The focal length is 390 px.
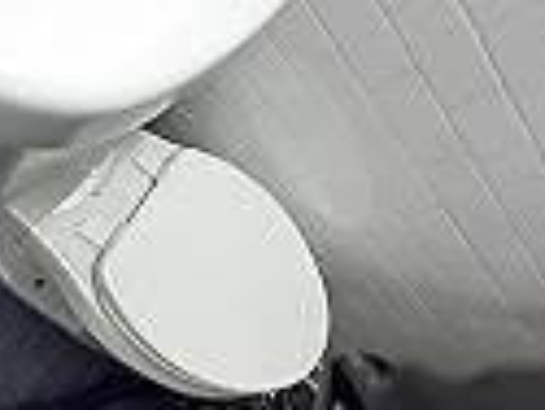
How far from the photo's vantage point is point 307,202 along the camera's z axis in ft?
2.460

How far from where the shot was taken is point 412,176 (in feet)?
2.013

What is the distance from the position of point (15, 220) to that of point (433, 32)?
0.591 metres

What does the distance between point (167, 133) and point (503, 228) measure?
2.066 feet

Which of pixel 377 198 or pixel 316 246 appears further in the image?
pixel 316 246

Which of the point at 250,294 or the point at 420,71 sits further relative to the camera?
the point at 250,294

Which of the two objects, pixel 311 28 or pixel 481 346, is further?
pixel 481 346

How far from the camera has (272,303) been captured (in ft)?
2.374

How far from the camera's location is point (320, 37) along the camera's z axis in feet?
1.772

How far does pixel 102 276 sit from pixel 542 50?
0.616 metres

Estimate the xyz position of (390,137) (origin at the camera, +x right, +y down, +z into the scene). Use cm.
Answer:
(17.6, -10.1, 58.8)

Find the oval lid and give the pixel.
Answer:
(202, 272)

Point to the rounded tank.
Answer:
(54, 54)

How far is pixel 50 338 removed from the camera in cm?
85.3

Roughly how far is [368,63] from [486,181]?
0.241 meters

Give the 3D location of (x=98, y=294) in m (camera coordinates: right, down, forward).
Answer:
(-0.247, 0.127, 0.551)

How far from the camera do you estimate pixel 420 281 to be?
74.9cm

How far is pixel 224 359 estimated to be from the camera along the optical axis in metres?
0.618

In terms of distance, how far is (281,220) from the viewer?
80.2 centimetres
